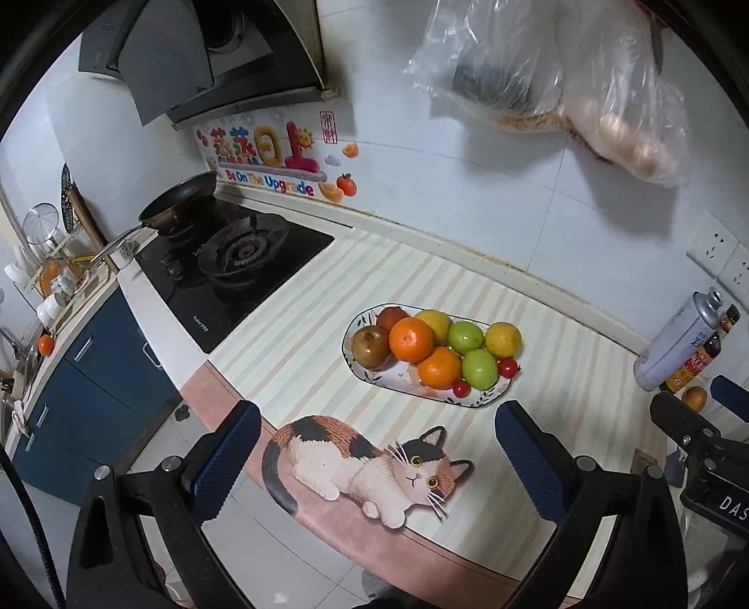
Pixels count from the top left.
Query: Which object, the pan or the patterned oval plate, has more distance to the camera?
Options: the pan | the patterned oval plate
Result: the pan
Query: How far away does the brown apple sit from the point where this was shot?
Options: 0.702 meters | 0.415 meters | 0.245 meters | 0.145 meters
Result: 0.415 meters
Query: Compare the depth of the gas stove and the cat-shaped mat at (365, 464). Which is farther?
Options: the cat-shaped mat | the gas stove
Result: the gas stove
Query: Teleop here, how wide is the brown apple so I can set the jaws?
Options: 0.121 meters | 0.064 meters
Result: 0.064 meters
